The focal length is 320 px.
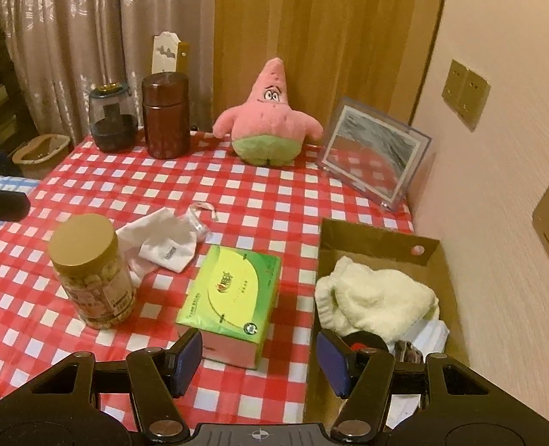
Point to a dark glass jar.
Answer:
(112,119)

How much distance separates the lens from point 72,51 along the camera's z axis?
4.784ft

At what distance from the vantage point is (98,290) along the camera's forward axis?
33.9cm

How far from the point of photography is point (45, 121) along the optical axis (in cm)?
182.8

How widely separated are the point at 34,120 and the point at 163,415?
8.612 ft

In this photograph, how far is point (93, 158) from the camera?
0.707m

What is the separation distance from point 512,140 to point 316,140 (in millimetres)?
506

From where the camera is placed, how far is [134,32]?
1.389 m

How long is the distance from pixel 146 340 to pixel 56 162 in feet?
6.342

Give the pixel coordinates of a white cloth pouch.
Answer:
(161,243)

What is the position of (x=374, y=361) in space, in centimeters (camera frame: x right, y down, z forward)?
(2.9, 3.8, 8.2)

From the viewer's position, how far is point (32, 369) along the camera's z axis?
0.311 m

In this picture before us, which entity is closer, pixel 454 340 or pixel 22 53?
pixel 454 340

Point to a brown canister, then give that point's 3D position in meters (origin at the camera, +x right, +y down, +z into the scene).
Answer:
[166,115], at (-0.233, -0.243, 0.654)

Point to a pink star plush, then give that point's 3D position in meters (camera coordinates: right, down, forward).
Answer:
(269, 117), at (-0.009, -0.220, 0.643)

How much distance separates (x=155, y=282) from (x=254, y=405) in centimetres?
23.3

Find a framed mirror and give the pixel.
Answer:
(374, 151)

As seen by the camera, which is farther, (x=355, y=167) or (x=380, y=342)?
(x=355, y=167)

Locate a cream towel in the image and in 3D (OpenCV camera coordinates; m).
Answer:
(376,301), at (0.135, 0.100, 0.400)

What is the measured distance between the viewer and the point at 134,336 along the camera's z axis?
15.02 inches

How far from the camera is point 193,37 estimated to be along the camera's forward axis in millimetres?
1417

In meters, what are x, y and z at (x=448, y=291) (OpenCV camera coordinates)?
(0.264, 0.096, 0.427)

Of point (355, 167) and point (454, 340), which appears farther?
point (355, 167)
